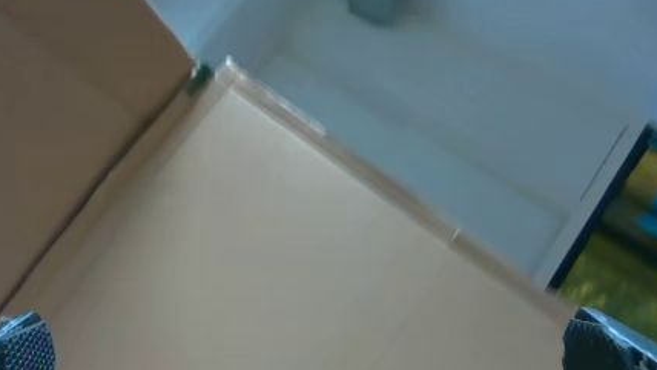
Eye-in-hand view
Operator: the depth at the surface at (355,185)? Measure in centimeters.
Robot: 84.4 centimeters
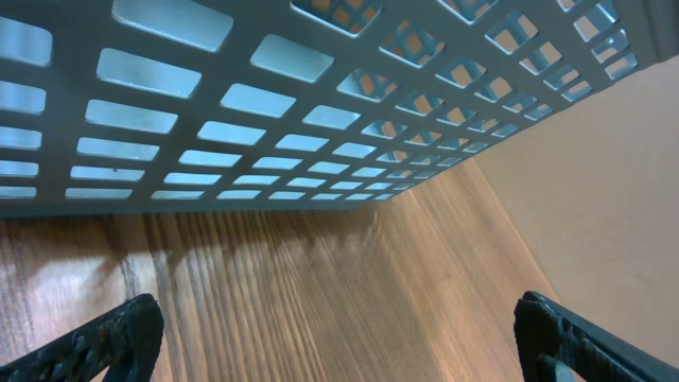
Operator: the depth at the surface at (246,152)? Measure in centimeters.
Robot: 16.1 centimeters
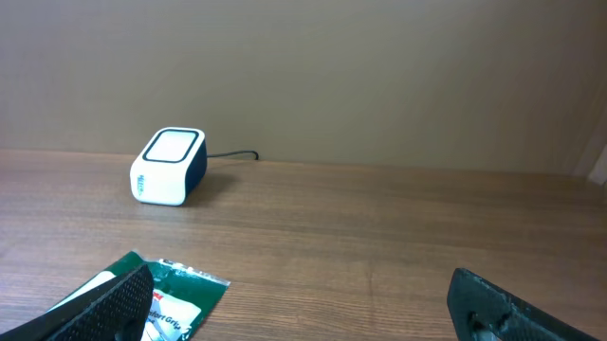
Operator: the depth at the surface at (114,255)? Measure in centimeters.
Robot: 37.1 centimeters
